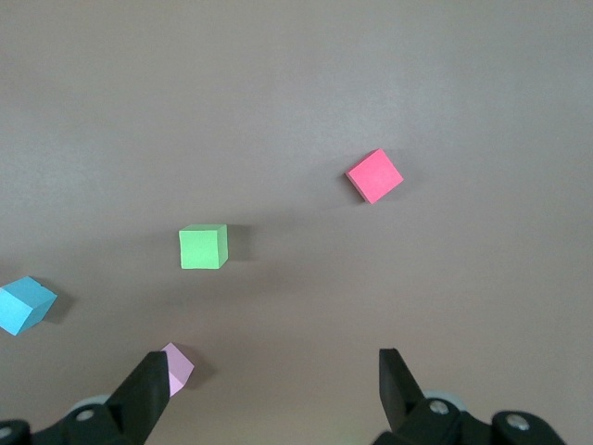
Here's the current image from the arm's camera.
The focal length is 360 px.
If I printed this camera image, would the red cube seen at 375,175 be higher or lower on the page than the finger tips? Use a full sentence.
In the camera image, the red cube seen at 375,175 appears higher than the finger tips.
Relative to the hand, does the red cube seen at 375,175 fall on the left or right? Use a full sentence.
To bring the tool in line with the red cube seen at 375,175, nudge it right.
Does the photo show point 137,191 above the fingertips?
Yes.
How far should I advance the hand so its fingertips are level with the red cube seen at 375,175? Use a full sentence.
Measured along the approach axis, the fingertips are short of the red cube seen at 375,175 by 37.1cm.
